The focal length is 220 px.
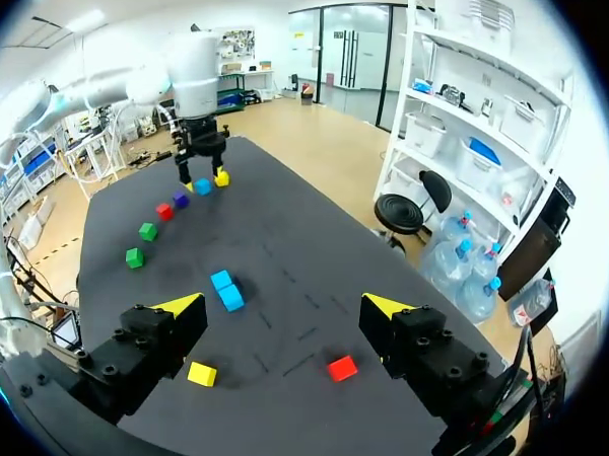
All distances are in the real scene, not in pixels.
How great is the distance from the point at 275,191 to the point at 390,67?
3093mm

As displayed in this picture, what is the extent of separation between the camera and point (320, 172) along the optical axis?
6.558 ft

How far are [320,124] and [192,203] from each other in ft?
9.481

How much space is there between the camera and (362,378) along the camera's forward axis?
0.260 metres

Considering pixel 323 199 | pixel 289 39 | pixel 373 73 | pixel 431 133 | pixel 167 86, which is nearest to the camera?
pixel 167 86

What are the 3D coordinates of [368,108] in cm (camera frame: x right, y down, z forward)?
(108.9, -194.5, 302.8)

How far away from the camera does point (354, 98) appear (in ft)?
10.198

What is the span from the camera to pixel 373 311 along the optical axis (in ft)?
0.317

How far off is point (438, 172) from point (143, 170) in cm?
153.6

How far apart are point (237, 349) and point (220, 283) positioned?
0.113 m

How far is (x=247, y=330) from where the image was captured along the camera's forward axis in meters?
0.306

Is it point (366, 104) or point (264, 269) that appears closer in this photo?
point (264, 269)

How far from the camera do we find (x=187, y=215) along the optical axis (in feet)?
1.561

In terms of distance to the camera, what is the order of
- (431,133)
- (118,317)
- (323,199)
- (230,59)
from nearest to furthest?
(118,317) < (323,199) < (431,133) < (230,59)

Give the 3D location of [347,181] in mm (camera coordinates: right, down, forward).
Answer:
(399, -423, 1920)

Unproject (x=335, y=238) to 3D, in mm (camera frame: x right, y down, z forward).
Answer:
(66, 23, 456)

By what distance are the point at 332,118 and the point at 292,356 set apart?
3.574 metres

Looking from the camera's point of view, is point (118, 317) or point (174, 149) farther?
point (174, 149)

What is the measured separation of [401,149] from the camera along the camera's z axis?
1302 millimetres

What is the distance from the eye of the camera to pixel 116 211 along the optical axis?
458 millimetres

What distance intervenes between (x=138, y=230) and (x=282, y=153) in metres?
1.978

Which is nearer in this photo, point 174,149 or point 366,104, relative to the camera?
point 174,149

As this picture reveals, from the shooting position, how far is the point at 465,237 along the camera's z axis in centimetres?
94.5
